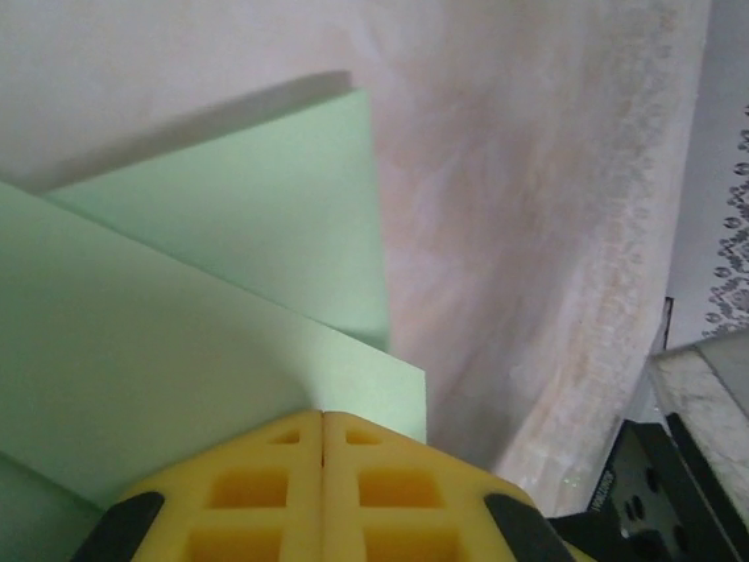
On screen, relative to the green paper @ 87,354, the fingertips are lower.
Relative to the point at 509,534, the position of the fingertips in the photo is higher.
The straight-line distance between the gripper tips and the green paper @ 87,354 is 2 in.
